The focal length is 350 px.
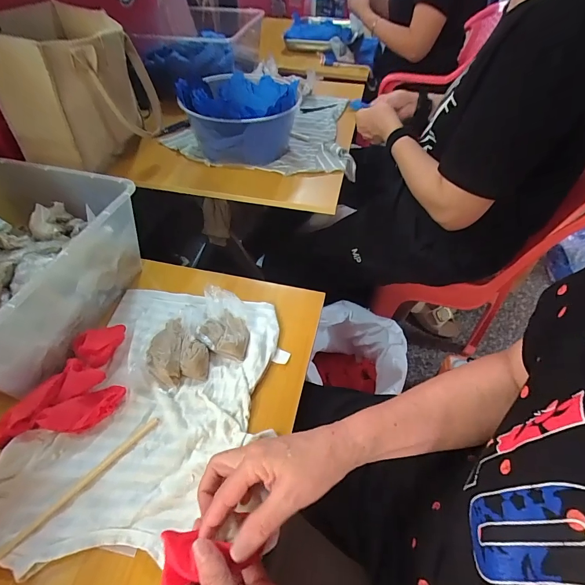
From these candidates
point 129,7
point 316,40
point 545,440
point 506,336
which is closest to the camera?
point 545,440

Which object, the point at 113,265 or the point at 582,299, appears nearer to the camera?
the point at 582,299

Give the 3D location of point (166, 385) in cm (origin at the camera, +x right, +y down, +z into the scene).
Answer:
(-15.4, 11.4, 42.7)

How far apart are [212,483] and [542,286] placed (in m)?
1.328

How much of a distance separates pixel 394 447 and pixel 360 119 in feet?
2.165

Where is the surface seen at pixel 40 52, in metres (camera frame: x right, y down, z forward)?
(-0.362, -0.344, 0.501)

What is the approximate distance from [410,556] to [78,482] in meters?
0.347

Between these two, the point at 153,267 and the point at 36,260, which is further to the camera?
the point at 153,267

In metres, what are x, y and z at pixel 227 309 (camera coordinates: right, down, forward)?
(-0.093, 0.024, 0.501)

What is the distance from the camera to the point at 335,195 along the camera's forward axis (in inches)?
24.69

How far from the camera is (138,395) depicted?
0.420 m

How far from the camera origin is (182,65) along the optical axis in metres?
0.842

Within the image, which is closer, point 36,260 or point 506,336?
point 36,260

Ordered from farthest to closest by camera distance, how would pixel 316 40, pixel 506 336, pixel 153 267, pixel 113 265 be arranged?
1. pixel 316 40
2. pixel 506 336
3. pixel 153 267
4. pixel 113 265

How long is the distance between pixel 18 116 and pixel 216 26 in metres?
0.966

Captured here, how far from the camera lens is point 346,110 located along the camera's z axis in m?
0.855

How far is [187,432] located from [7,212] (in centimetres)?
46.8

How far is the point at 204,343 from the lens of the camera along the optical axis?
455 millimetres

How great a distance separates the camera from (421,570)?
1.063 ft

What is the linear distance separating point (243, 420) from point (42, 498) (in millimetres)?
210

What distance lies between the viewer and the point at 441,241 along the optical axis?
0.679 m

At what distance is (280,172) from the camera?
0.670 meters

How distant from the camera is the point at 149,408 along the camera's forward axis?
413 millimetres
